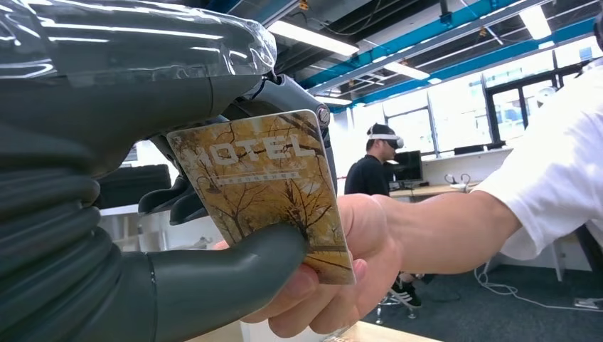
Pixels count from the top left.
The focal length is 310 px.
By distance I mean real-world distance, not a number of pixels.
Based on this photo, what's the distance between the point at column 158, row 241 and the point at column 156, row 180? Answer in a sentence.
Going straight from the point at column 158, row 241 to the point at column 156, row 180 covers 17.9 cm.

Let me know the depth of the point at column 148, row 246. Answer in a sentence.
The point at column 148, row 246 has a depth from the camera of 87.9 cm.

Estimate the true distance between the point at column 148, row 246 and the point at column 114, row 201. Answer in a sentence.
The point at column 114, row 201 lies at a distance from the point at column 148, row 246 of about 16.6 cm.

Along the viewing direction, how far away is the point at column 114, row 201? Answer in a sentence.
Along the camera's viewing axis, the point at column 114, row 201 is 80.1 cm out.

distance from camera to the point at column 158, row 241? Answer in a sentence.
The range from the camera to the point at column 158, row 241 is 88.3 cm.

